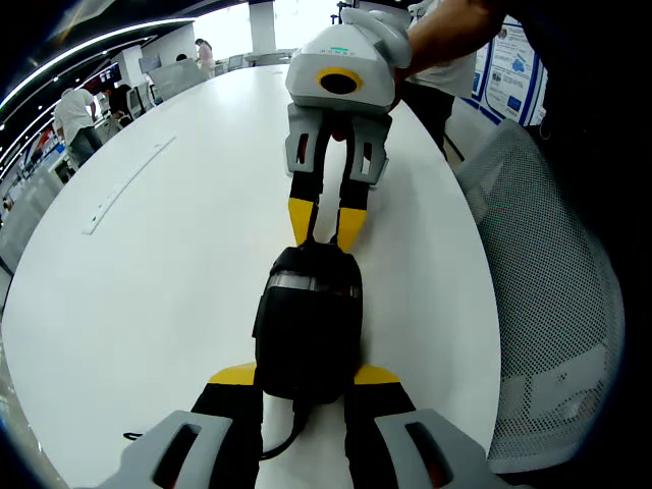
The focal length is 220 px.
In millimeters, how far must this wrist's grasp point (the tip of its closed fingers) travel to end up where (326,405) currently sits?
52

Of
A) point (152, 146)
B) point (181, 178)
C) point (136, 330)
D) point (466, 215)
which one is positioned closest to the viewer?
point (136, 330)

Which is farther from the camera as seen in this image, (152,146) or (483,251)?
(152,146)

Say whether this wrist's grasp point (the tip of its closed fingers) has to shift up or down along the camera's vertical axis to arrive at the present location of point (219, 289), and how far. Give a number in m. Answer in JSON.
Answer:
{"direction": "up", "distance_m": 0.030}

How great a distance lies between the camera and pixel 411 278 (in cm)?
18.1

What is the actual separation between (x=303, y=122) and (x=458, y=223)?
8.01 inches

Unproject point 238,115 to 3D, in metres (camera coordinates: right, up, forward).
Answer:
(-0.186, 0.344, 0.416)

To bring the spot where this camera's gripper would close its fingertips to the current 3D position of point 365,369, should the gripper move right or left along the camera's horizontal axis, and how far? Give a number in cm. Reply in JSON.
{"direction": "right", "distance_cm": 2.0}

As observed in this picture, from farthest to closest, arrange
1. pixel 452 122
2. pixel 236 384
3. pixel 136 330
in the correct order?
pixel 452 122 > pixel 136 330 > pixel 236 384

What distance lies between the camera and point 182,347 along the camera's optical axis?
0.15 meters

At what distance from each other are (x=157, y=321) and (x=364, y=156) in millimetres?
243

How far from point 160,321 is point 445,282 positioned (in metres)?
0.28

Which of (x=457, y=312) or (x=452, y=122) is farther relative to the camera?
(x=452, y=122)

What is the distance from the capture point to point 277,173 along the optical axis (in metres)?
0.27

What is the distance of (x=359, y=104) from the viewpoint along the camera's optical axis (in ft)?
0.41

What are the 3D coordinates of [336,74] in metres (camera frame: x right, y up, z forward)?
(0.013, 0.119, 0.102)

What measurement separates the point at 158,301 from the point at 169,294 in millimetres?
16

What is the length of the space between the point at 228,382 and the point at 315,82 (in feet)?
0.60

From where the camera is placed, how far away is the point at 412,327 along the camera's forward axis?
15.8 centimetres

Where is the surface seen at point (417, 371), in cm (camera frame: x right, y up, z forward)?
(7.9, -8.8, 13.8)

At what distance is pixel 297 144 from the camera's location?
0.16 metres

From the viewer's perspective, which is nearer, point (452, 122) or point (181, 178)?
point (181, 178)

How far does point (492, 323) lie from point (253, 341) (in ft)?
0.72

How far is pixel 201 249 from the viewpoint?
0.672ft

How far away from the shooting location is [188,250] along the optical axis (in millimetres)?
205

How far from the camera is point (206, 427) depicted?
48 mm

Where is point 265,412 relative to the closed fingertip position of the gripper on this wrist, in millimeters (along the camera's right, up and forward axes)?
(-41, -56, 12)
